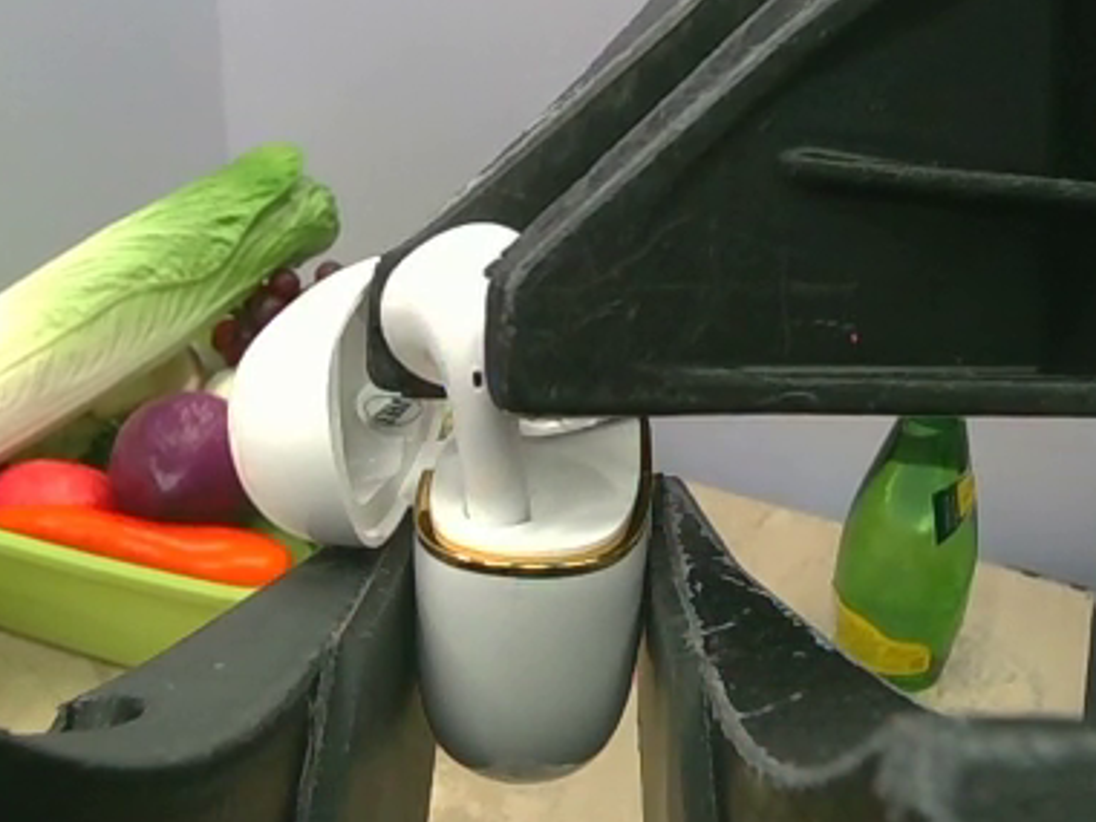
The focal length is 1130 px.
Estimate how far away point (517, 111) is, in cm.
78.9
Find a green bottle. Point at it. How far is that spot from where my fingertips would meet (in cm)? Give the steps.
Where the fingertips would meet: at (541, 509), depth ≈ 14.8 cm
Green bottle: at (909, 537), depth ≈ 54.6 cm
Forward = object depth - fingertip depth = 54.6 - 14.8 = 39.8 cm
Right of the fingertips ≈ 15.7 cm
Down from the fingertips ≈ 8.0 cm
Straight-line distance = √(forward² + right² + down²) = √(39.8² + 15.7² + 8.0²) = 43.5 cm
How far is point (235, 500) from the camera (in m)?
0.565
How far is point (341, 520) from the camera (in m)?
0.104
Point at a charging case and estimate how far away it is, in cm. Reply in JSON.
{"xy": [532, 610], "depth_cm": 10.0}
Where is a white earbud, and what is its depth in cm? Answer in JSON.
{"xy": [434, 301], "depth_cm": 10.5}
